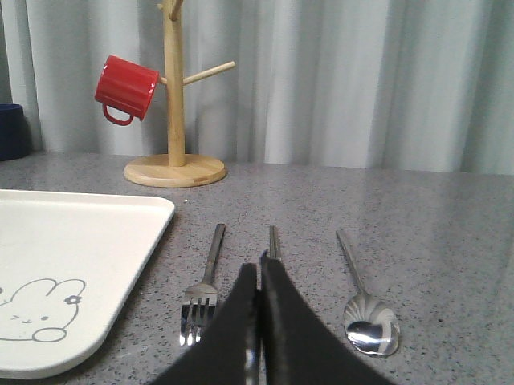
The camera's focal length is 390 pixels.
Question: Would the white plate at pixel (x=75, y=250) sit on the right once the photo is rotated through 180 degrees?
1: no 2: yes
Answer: 2: yes

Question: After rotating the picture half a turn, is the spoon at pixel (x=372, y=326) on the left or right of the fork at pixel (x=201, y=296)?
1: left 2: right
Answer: 1: left

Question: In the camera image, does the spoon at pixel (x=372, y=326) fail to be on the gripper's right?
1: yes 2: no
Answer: 2: no

